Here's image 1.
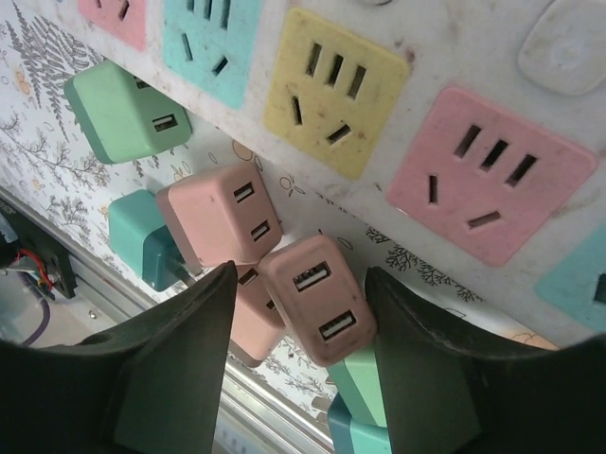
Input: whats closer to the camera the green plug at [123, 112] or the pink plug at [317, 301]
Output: pink plug
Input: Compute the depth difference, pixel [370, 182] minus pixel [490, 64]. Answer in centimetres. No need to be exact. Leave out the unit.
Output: 3
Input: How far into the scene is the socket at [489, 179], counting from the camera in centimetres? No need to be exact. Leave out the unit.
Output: 8
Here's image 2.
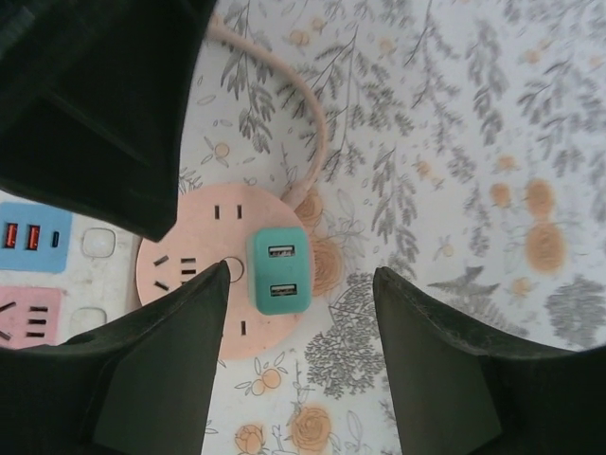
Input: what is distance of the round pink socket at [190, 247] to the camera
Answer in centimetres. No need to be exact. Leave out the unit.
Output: 21
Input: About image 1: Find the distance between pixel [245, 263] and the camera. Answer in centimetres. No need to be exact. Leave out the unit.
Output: 16
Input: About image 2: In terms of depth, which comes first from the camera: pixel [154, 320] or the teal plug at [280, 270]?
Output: pixel [154, 320]
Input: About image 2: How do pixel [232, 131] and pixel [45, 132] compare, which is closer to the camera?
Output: pixel [45, 132]
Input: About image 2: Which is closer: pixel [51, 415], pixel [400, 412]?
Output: pixel [51, 415]
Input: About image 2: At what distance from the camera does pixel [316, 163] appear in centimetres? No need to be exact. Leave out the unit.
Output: 26
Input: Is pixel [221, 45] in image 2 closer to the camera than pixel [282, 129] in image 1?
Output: no
